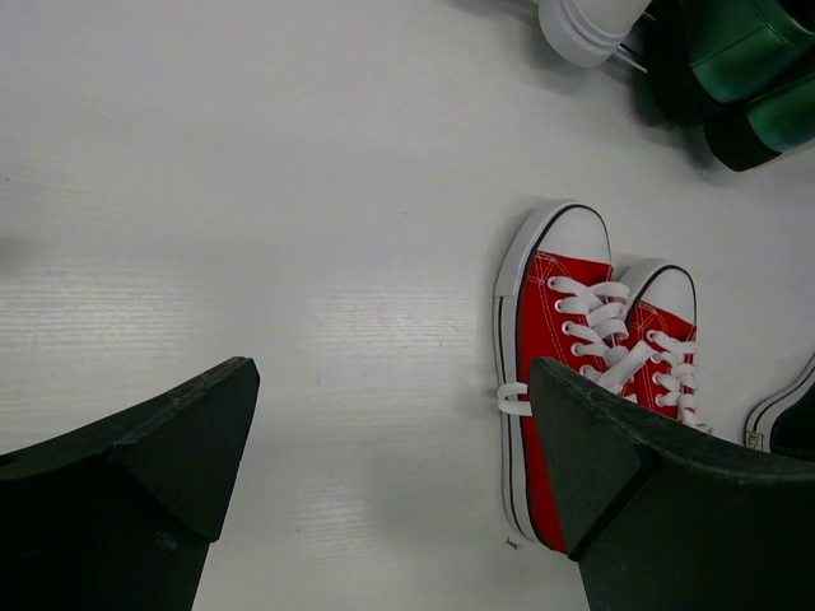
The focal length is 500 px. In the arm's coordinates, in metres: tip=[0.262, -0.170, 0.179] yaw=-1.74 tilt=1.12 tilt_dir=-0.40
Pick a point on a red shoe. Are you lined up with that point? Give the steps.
Red shoe: at (558, 302)
Going straight down, the gripper lands at: (285, 386)
Error right in the picture ≈ 0.176 m
Error up in the picture ≈ 0.057 m
Picture right, in the arm's axes = (cos(yaw), sin(yaw)) = (cos(-1.74), sin(-1.74)) = (-0.168, -0.986)
Picture up, in the arm's axes = (-sin(yaw), cos(yaw)) = (0.986, -0.168)
Move = error right × picture right + error up × picture up = 0.176 × (-0.168, -0.986) + 0.057 × (0.986, -0.168) = (0.027, -0.183) m
Target = tip + move = (0.262, -0.170) + (0.027, -0.183) = (0.289, -0.353) m
Distance to move = √(0.027² + (-0.183)²) = 0.185 m
Lined up (within 0.02 m)? 0.185 ≥ 0.02, so no
